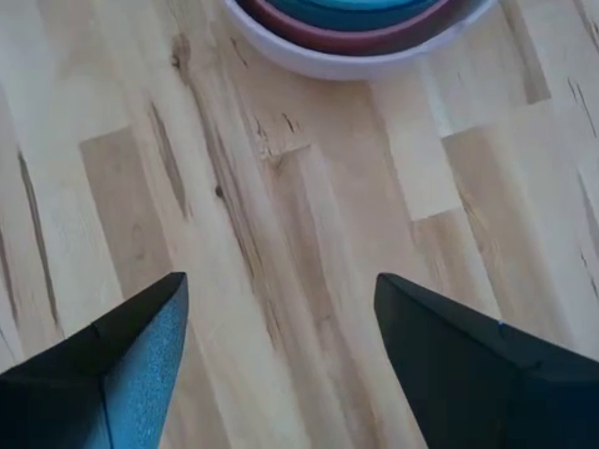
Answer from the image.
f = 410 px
the blue bowl @ (335, 19) sideways distance from gripper:
Right by 35 mm
the white bowl @ (323, 66) offset left or right:
Right by 32 mm
claw tip to the red bowl @ (389, 39) distance:
173 mm
up/down move to align with the blue bowl @ (335, 19) (tool frame):
Up by 83 mm
depth of the blue bowl @ (335, 19):
209 mm
